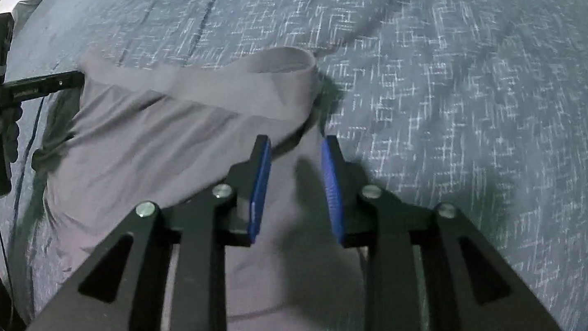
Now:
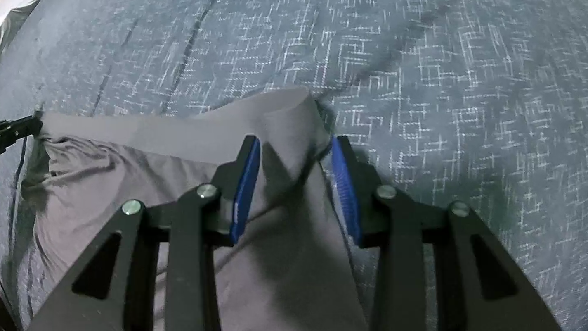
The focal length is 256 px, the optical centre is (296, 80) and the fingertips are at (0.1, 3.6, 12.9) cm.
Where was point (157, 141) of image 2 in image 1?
[179, 89]
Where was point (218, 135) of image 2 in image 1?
[231, 85]
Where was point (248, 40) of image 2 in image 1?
[255, 14]
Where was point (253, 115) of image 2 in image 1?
[261, 70]
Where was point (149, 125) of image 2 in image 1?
[173, 74]
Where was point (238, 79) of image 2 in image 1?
[246, 44]
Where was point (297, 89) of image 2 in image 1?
[296, 49]
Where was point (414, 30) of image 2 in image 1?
[393, 5]
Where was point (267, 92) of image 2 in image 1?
[271, 49]
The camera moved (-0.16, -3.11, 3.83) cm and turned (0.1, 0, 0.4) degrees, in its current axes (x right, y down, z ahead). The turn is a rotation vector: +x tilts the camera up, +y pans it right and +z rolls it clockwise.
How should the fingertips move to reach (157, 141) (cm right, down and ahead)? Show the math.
Same point in image 1: (179, 89)
Lens distortion: too large to triangulate
Depth by eye ≈ 16.5 cm
Right of the camera ≈ -10.3 cm
Down from the camera ≈ 4.5 cm
Offset = (right, down, depth) - fingertips = (-10.3, 4.5, 16.5) - (0.1, 3.6, 12.9) = (-10.4, 0.9, 3.6) cm
Would the fingertips close on that exact spot? no
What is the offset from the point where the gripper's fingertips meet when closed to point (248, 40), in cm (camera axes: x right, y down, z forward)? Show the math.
Same point in image 1: (255, 14)
Lens distortion: too large to triangulate
Depth by eye ≈ 20.5 cm
Right of the camera = (x - centre x) * depth / focal length = (248 - 296) * 20.5 / 256 = -3.8 cm
Down from the camera = (y - centre y) * depth / focal length = (40 - 80) * 20.5 / 256 = -3.2 cm
Offset = (right, down, depth) - fingertips = (-3.8, -3.2, 20.5) - (0.1, 3.6, 12.9) = (-3.9, -6.8, 7.6) cm
Would the fingertips close on that exact spot? no
